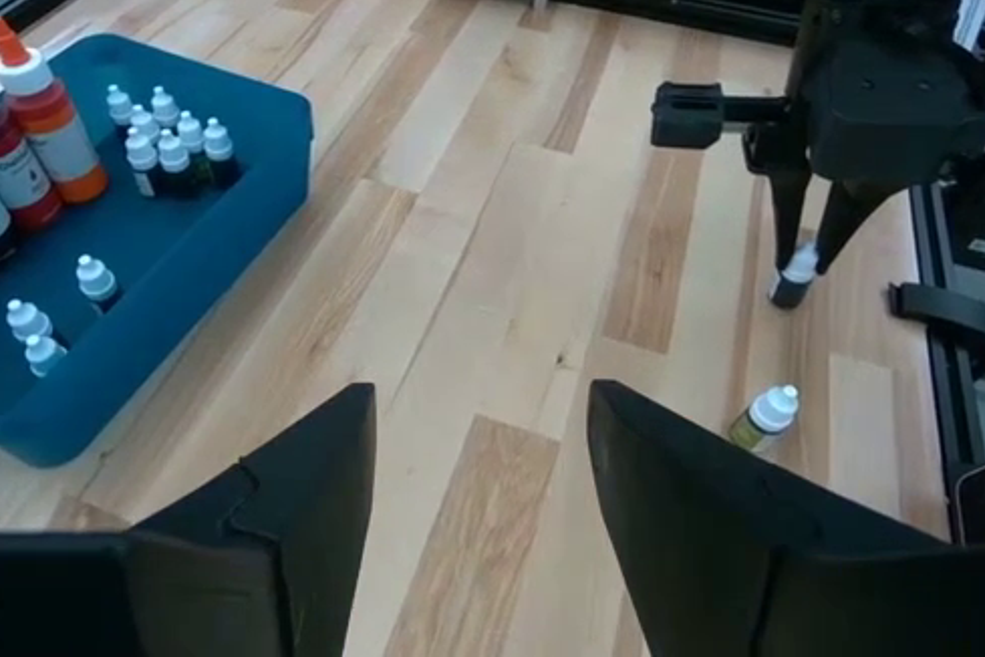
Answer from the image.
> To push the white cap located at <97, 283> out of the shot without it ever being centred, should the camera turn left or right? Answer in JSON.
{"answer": "right"}
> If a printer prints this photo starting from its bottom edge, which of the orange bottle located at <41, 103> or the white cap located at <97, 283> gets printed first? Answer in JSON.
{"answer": "the white cap"}
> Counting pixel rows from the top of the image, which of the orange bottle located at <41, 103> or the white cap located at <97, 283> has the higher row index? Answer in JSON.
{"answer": "the white cap"}
